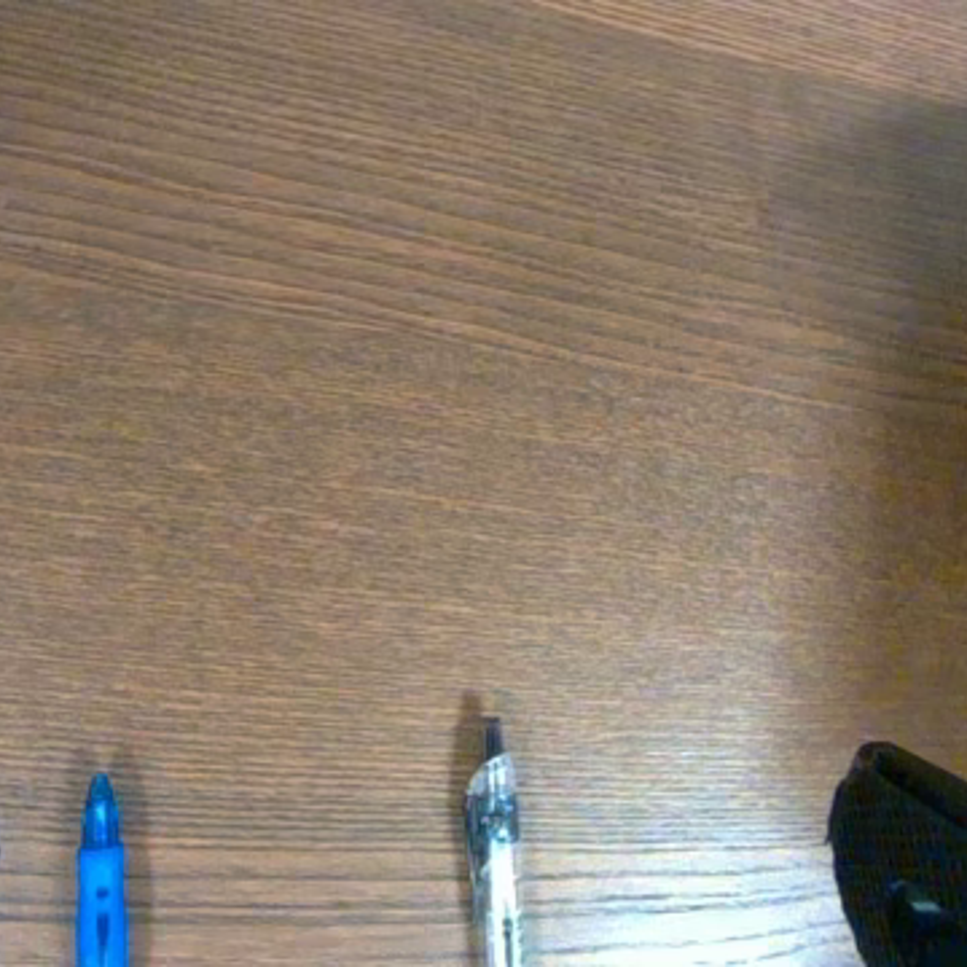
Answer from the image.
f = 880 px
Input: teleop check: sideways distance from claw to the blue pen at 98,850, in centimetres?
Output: left: 8.0 cm
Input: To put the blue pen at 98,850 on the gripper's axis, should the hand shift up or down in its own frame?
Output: down
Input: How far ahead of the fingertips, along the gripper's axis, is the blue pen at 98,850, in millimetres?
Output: 81 mm
